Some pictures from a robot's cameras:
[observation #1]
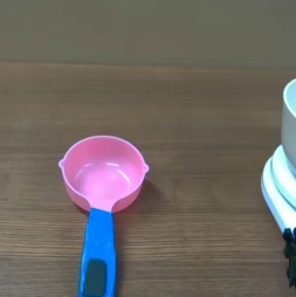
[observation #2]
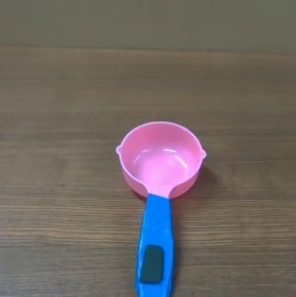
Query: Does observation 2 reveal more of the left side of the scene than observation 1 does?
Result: yes
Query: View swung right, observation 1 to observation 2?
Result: no
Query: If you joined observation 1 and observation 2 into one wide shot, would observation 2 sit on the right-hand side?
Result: no
